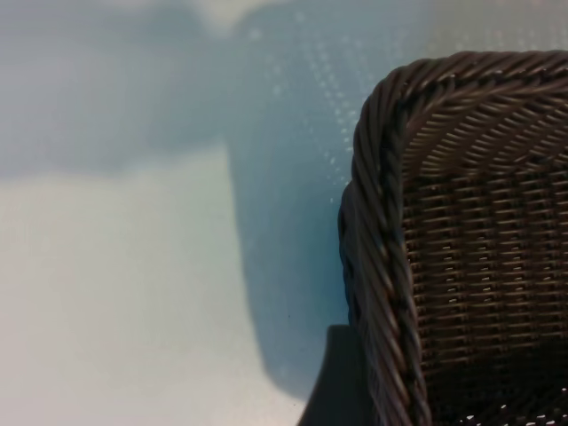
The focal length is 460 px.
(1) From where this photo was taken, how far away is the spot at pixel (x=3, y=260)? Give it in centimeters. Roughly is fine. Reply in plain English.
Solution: Measured from the camera, the spot at pixel (x=3, y=260) is 21 cm away.
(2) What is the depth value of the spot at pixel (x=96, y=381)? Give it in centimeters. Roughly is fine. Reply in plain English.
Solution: The spot at pixel (x=96, y=381) lies at roughly 21 cm from the camera.
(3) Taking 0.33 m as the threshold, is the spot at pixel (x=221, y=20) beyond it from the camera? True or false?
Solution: False.
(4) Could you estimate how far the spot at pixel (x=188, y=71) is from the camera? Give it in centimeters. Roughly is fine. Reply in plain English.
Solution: The spot at pixel (x=188, y=71) appears at a camera distance of 21 cm.
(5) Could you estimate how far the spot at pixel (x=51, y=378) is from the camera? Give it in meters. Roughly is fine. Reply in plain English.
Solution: The spot at pixel (x=51, y=378) has a depth from the camera of 0.21 m.
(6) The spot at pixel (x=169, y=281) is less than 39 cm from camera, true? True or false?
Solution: True.
